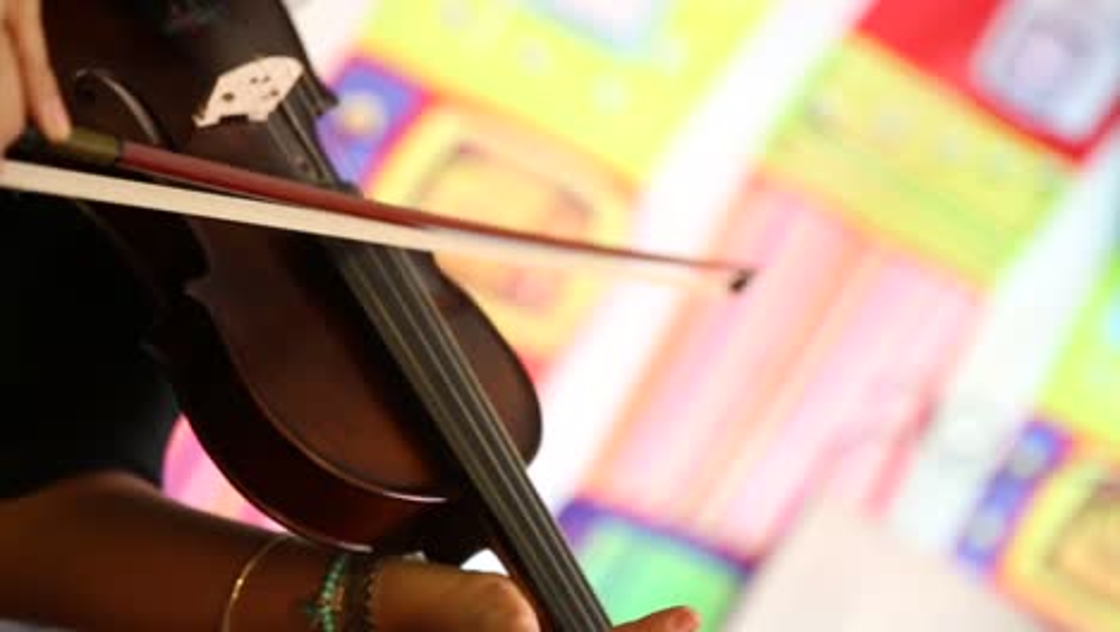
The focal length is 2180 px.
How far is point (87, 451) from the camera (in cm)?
74.6
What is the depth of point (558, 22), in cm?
108.6
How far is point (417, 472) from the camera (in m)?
0.699
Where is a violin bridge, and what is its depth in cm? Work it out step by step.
Pixel: (250, 92)
Edges: (195, 118), (302, 65)
Apparent span = √((302 - 195)² + (118 - 65)²) = 119 px
Real span ≈ 4.0 cm
Depth = focal length · real span / apparent span = 2180 · 4.0 / 119 = 73.3 cm
